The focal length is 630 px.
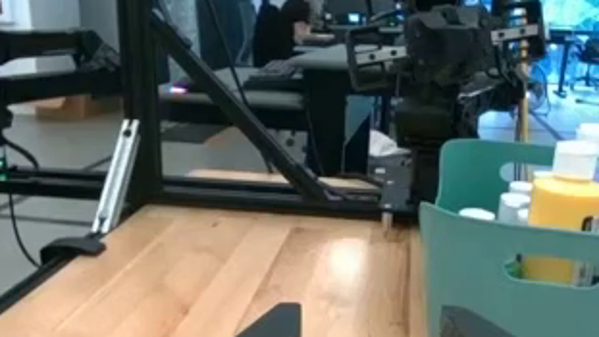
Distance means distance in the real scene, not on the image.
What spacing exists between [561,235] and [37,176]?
69.8 cm

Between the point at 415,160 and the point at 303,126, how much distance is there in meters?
0.567

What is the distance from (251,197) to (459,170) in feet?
0.900

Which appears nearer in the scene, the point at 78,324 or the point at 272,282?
the point at 78,324

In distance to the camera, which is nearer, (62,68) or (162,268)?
(162,268)

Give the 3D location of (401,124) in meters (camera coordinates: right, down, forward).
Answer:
(0.118, -0.050, 0.721)

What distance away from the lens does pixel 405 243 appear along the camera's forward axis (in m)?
0.685

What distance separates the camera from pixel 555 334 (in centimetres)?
40.6

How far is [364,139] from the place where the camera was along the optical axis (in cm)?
133.1

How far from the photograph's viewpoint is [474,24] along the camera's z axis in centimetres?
54.4

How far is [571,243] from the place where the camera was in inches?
15.02

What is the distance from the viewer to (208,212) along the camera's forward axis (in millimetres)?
776

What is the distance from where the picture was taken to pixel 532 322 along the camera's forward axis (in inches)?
16.03

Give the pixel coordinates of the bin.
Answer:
(559, 297)

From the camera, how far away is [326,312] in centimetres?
52.3

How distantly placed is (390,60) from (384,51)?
1.1cm

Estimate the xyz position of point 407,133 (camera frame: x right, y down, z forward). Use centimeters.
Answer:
(12.5, -3.9, 72.3)

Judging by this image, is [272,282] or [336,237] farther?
[336,237]
